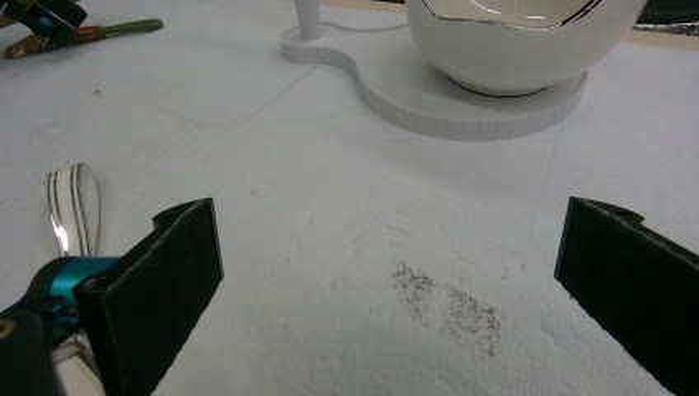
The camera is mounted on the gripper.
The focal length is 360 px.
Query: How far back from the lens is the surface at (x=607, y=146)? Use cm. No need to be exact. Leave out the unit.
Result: 22
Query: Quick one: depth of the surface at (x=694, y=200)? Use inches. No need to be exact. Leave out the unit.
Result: 7
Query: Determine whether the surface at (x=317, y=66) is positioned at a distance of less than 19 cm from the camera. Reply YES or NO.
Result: NO
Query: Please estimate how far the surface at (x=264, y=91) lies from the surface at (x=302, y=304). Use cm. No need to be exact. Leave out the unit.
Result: 20
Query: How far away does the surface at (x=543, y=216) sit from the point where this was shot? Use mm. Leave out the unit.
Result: 183
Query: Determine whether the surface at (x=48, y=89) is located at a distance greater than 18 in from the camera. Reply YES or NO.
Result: NO
